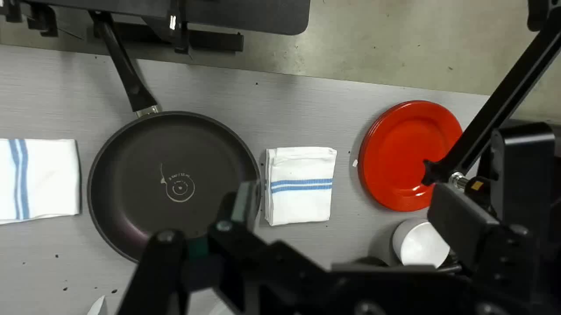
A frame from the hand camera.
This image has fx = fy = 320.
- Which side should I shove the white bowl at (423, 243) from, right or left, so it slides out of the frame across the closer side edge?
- Left
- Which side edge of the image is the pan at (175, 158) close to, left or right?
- Left
